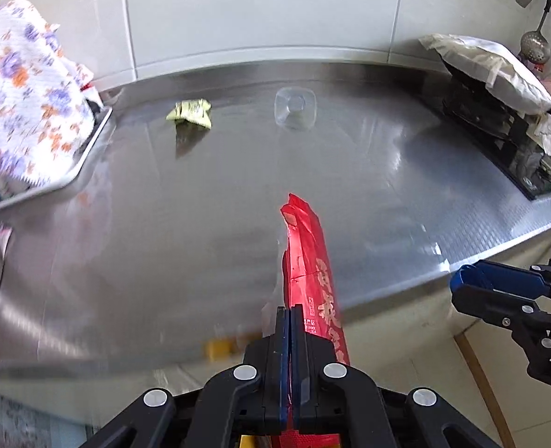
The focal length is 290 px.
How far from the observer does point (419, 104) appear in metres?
0.539

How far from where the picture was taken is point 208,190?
1.031 ft

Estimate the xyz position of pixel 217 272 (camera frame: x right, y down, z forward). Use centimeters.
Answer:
(-5.0, 4.0, 23.8)

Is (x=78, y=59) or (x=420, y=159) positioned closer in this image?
(x=420, y=159)

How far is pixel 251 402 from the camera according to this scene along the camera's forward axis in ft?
0.220

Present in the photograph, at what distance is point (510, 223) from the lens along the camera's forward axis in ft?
0.937

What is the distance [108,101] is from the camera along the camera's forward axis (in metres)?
0.498

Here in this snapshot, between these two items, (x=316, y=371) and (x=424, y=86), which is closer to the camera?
(x=316, y=371)

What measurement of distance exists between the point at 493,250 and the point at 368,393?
11.67 inches

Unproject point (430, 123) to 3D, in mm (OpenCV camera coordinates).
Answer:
(294, -198, 468)

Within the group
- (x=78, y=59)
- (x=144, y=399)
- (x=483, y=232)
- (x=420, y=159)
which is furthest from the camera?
(x=78, y=59)

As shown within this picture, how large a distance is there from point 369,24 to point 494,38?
18.77 inches

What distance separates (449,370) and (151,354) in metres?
1.087

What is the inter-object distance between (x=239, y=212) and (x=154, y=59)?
0.428 meters

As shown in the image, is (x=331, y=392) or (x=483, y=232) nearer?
(x=331, y=392)

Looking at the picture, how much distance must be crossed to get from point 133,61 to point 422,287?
61.9 cm

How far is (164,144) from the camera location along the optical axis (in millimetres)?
393

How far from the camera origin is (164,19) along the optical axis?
0.418m

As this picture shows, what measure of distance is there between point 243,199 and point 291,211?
0.474 ft

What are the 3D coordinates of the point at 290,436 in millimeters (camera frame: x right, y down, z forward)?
(5, 83, 89)

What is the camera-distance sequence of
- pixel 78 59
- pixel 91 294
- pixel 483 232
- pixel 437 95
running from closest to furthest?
pixel 91 294 → pixel 483 232 → pixel 78 59 → pixel 437 95

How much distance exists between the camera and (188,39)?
466mm

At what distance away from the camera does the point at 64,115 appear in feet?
1.050
